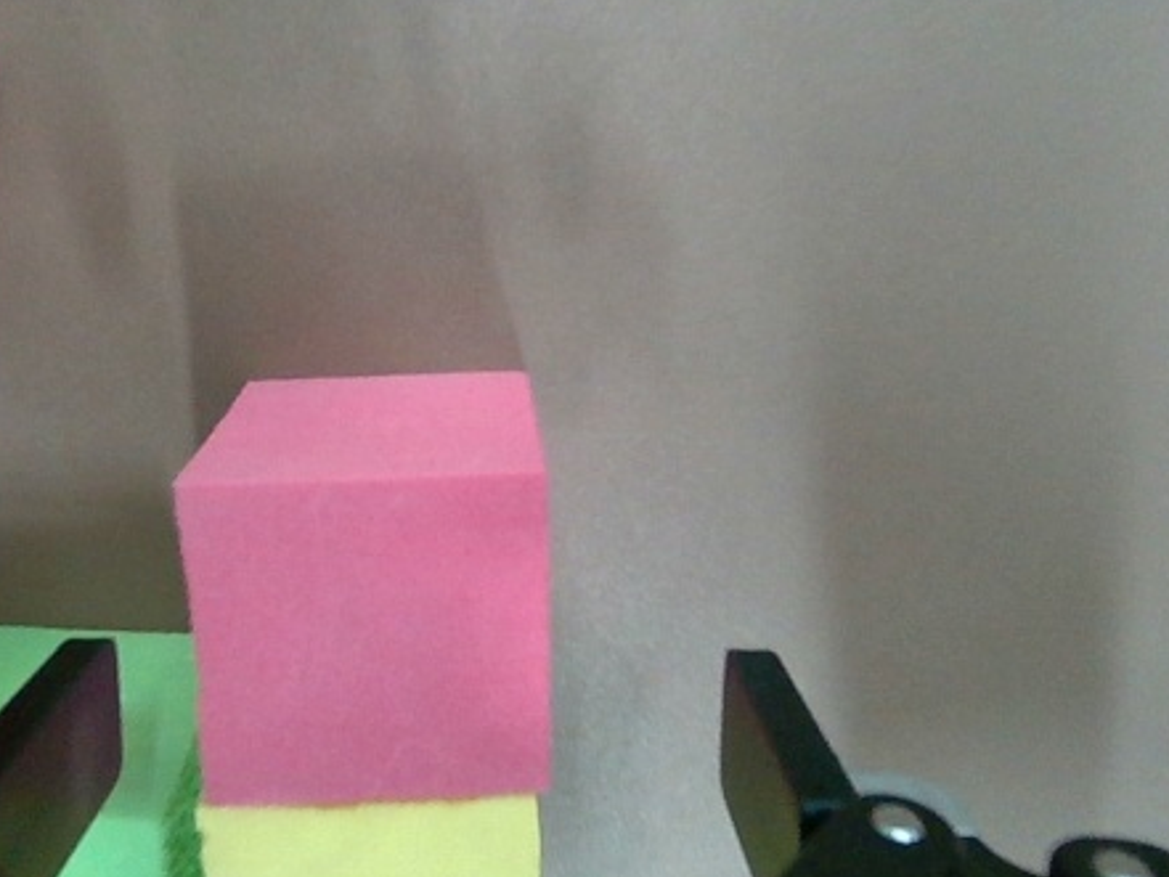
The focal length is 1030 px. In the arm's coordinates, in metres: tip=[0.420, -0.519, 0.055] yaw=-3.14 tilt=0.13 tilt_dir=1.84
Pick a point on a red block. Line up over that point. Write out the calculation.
Red block: pixel (372, 578)
Spot straight below the gripper: (424, 683)
Error right in the image: about -0.008 m
Error up in the image: about 0.019 m
Image right, in the arm's axes = (cos(yaw), sin(yaw)) = (cos(-3.14), sin(-3.14)) = (-1.000, -0.002)
Image up, in the arm's axes = (-sin(yaw), cos(yaw)) = (0.002, -1.000)
Move = error right * image right + error up * image up = -0.008 * (-1.000, -0.002) + 0.019 * (0.002, -1.000) = (0.008, -0.019) m
Target = tip + move = (0.420, -0.519) + (0.008, -0.019) = (0.428, -0.538) m
Distance to move = sqrt(0.008^2 + (-0.019)^2) = 0.021 m
Lined up before the move (within 0.02 m)? 0.021 >= 0.02, so no
